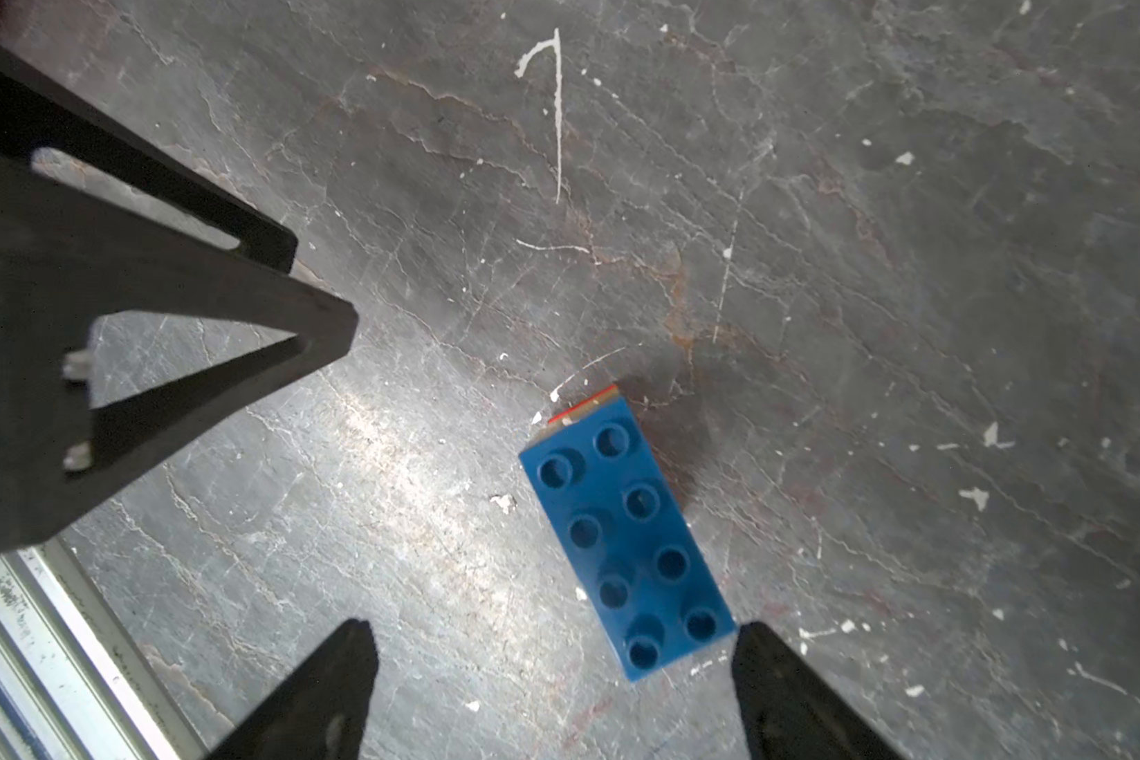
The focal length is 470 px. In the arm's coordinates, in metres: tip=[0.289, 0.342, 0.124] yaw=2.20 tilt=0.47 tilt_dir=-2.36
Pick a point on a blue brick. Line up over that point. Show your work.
Blue brick: at (595, 476)
Spot straight below the gripper: (572, 585)
Offset right in the picture ≈ 0.006 m
Offset up in the picture ≈ 0.027 m
Picture right, in the arm's axes = (cos(yaw), sin(yaw)) = (cos(2.20), sin(2.20)) = (-0.589, 0.808)
Picture up, in the arm's axes = (-sin(yaw), cos(yaw)) = (-0.808, -0.589)
Move = offset right × picture right + offset up × picture up = 0.006 × (-0.589, 0.808) + 0.027 × (-0.808, -0.589) = (-0.025, -0.011) m
Goal = tip + move = (0.289, 0.342) + (-0.025, -0.011) = (0.264, 0.331) m
Length of the move = √((-0.025)² + (-0.011)²) = 0.027 m
Lined up to begin with (within 0.02 m)? 0.027 ≥ 0.02, so no
